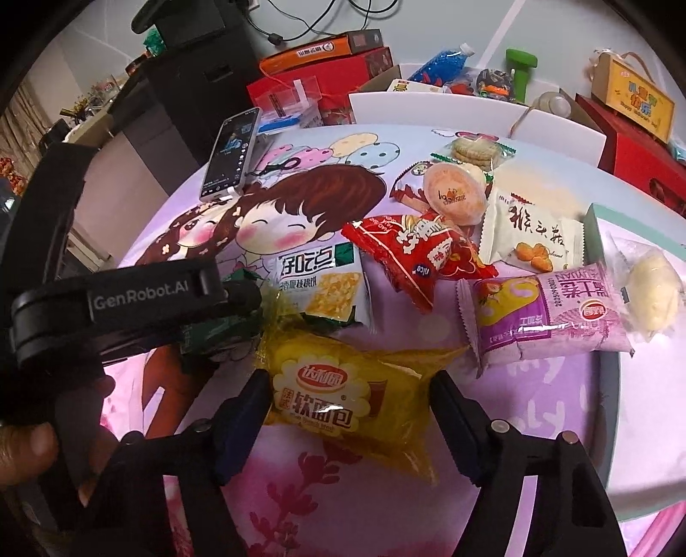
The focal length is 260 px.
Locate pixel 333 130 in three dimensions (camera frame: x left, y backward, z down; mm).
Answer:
(21, -328, -251)

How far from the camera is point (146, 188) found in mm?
599

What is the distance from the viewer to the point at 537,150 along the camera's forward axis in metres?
0.227

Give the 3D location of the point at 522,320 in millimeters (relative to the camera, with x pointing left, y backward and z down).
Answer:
(-85, -108, 9)

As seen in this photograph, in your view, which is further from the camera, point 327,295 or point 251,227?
point 251,227

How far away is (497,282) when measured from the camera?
132 millimetres

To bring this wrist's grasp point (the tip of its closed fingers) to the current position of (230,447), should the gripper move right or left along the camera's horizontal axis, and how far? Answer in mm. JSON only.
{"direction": "left", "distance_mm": 38}

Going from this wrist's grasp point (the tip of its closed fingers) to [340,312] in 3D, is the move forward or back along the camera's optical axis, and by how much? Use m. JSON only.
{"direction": "forward", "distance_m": 0.019}

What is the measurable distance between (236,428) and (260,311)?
0.308 ft

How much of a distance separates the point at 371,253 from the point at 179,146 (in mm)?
598

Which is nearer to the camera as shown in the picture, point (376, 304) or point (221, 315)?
point (221, 315)

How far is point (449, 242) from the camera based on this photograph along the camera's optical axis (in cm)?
13.1

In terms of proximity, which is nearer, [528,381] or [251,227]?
[528,381]

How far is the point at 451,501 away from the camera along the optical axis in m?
0.100

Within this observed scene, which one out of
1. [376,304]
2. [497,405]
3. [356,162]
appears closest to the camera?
[497,405]

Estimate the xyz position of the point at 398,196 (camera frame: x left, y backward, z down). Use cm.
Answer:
(-4.4, -21.0, -9.1)

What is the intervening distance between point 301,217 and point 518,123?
0.329 m

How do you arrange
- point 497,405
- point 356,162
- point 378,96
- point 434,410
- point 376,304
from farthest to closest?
point 378,96
point 356,162
point 376,304
point 497,405
point 434,410

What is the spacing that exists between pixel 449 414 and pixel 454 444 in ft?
0.039

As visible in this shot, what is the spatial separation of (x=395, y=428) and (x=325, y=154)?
30.9 cm

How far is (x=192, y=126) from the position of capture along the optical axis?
0.414m

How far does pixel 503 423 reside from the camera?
0.228ft

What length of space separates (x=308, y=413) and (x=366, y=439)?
27mm

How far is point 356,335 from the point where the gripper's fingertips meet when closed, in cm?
3.7

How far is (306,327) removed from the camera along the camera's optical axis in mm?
156

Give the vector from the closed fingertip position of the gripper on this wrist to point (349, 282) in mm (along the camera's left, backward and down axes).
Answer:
(0, -23, -48)

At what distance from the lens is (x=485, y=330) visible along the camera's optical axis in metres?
0.122
